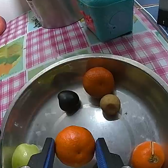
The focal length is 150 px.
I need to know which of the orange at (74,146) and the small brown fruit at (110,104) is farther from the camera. The small brown fruit
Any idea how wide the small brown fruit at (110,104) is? Roughly 26 mm
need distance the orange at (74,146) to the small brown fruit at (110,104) Roughly 77 mm
